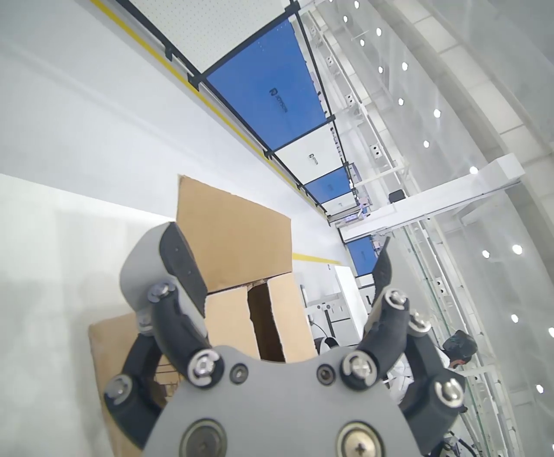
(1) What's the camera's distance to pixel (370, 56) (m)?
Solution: Approx. 7.79 m.
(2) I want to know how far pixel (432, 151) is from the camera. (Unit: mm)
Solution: Approx. 7291 mm.
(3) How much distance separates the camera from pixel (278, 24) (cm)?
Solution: Approx. 170 cm.
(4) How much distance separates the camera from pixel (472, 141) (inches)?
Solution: Approx. 252 in.
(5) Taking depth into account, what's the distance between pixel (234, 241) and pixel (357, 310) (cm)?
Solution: Approx. 186 cm.
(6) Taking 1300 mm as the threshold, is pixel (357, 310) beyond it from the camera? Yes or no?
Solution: Yes.
